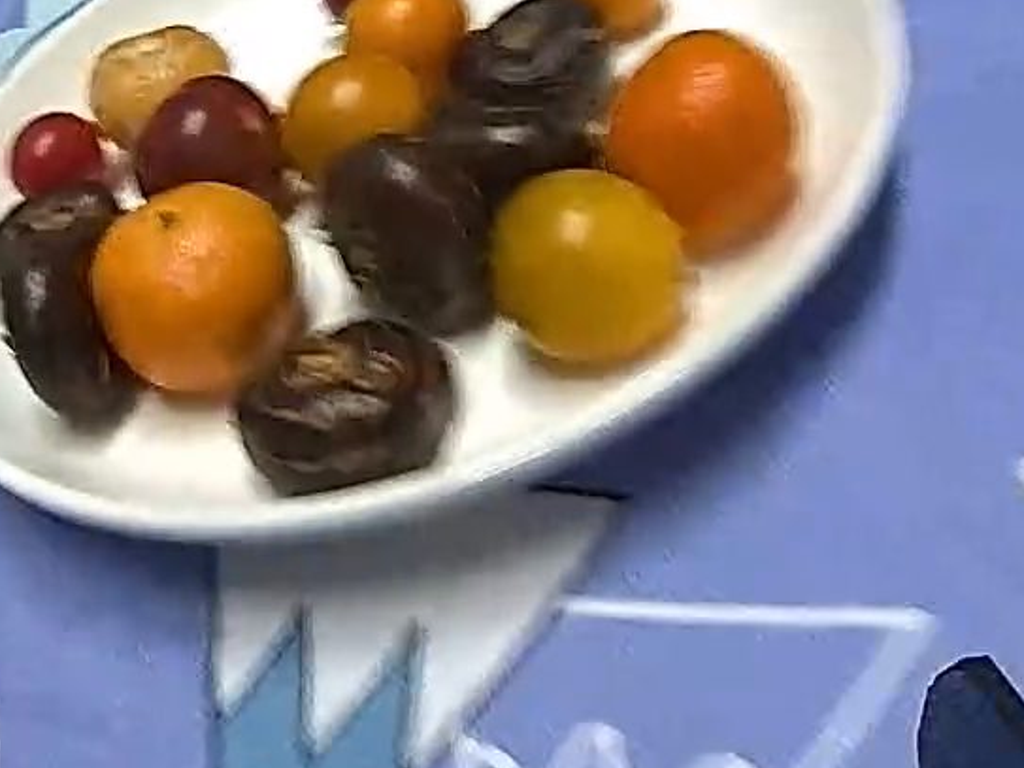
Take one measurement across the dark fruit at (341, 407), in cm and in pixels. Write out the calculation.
Real size: about 4.1 cm
Edges: (239, 430), (452, 382)
Apparent size = sqrt((452 - 239)^2 + (430 - 382)^2) = 218 px
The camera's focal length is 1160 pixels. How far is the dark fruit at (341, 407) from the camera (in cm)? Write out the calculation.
Distance = focal length * real size / apparent size = 1160 * 4.1 / 218 = 21.8 cm
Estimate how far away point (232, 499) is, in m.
0.23
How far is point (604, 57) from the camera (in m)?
0.28
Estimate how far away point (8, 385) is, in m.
0.26
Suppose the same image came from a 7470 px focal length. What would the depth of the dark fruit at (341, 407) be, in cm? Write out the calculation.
Distance = focal length * real size / apparent size = 7470 * 4.1 / 218 = 140.5 cm
